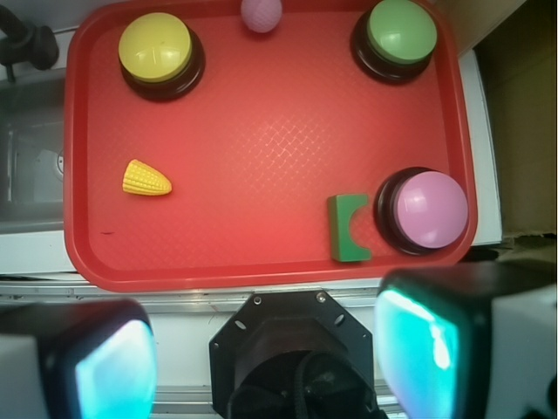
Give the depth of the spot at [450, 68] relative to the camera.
29.0 cm.

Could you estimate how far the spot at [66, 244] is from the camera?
27.4 cm.

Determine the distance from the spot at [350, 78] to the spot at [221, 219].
20.4 cm.

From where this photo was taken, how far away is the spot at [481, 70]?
31.5 cm.

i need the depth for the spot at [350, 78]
30.3 cm.

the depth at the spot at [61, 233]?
28.8 cm.

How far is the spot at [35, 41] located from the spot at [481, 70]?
50.1 cm.

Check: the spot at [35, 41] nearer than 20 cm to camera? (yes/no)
No.

